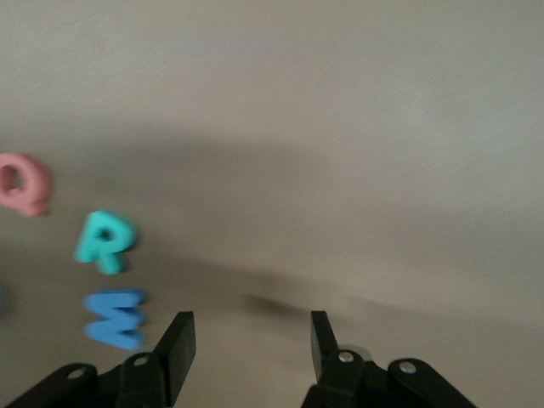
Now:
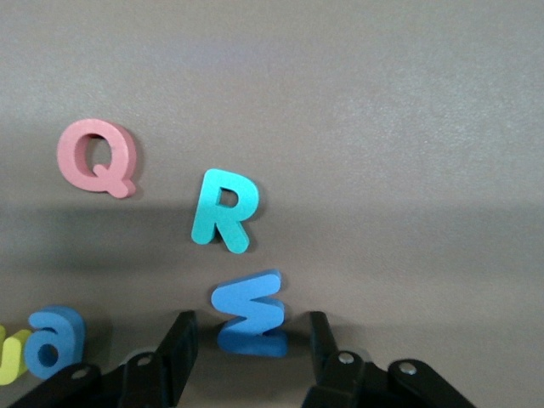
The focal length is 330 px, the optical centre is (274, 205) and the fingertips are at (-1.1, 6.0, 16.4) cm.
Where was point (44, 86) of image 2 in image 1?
out of view
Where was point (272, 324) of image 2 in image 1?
[129, 326]
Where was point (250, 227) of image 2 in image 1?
[126, 255]
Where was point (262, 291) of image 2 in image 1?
[122, 303]
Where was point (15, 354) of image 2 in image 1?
out of view
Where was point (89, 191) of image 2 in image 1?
[7, 206]
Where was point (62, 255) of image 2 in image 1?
out of view
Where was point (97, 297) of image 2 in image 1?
[4, 289]
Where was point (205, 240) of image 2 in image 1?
[86, 260]
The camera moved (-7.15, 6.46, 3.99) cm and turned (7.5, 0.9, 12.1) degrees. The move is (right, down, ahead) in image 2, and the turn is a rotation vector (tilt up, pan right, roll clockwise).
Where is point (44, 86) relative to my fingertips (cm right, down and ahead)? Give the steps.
In image 1: out of view, so can't triangulate
Depth ≈ 15.1 cm
Right of the camera = (x - centre x) * depth / focal length = (44 - 274) * 15.1 / 330 = -10.5 cm
Down from the camera = (y - centre y) * depth / focal length = (86 - 205) * 15.1 / 330 = -5.4 cm
From the fingertips = (right, down, depth) - fingertips = (-10.5, -5.4, 15.1) - (-1.1, 6.0, 16.4) = (-9.4, -11.4, -1.3) cm
Would closing now pinch that exact spot? no
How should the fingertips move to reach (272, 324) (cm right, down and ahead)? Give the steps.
In image 1: (129, 326)
Lens distortion: small
Corrected for the turn = (129, 326) rotated by (-7.5, -0.9, -12.1) degrees = (148, 410)
Parallax in x = 148 - 272 = -124 px
Pixels from centre = 148 - 274 = -126 px
Depth = (focal length * move right - pixels from centre * move ahead) / parallax = (330 * (-7.15) - (-126) * 3.99) / (-124) = (-2359.5 - (-502.74)) / (-124) = -1856.76 / (-124) = 15.0 cm
Right of the camera = (x - centre x) * depth / focal length = (272 - 274) * 15.0 / 330 = -0.1 cm
Down from the camera = (y - centre y) * depth / focal length = (324 - 205) * 15.0 / 330 = 5.4 cm
From the fingertips = (right, down, depth) - fingertips = (-0.1, 5.4, 15.0) - (-1.1, 6.0, 16.4) = (1.0, -0.6, -1.4) cm
Would closing now pinch that exact spot? yes
